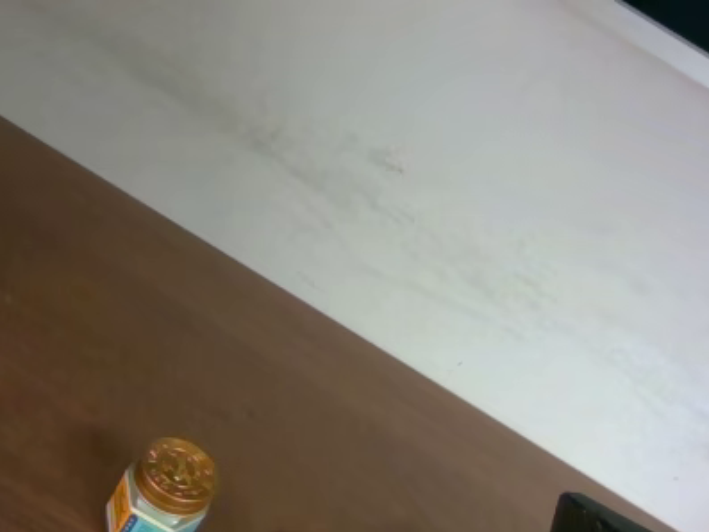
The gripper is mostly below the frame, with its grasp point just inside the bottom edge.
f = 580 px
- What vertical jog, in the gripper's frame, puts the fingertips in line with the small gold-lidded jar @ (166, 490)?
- The gripper should go 4.7 in down.
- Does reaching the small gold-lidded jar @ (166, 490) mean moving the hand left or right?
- Hmm, left.
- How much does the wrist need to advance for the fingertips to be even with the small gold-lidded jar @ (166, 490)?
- About 5.5 in.
